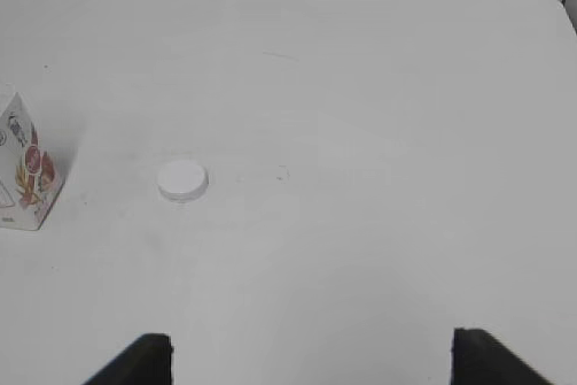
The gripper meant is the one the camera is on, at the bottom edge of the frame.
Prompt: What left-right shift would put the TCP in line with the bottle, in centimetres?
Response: Left: 20.8 cm

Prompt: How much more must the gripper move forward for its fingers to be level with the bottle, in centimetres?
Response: 28.7 cm

